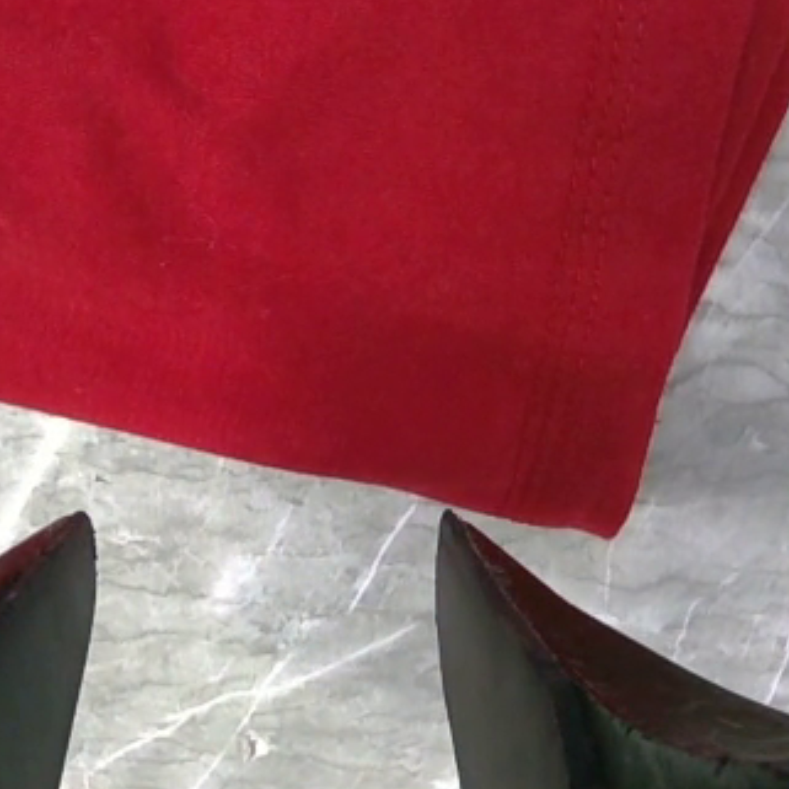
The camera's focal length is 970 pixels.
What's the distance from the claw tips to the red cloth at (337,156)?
7.3 cm

